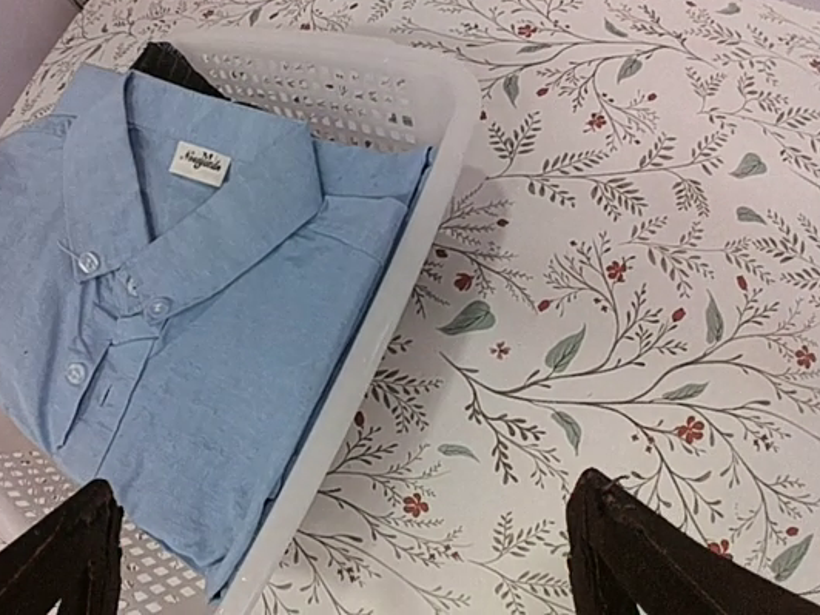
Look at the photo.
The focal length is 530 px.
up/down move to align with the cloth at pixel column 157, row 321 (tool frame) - Down 6.4 centimeters.
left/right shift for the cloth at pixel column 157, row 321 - Left 9.6 centimeters.
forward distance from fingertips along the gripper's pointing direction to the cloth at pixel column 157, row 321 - 16.1 centimeters.
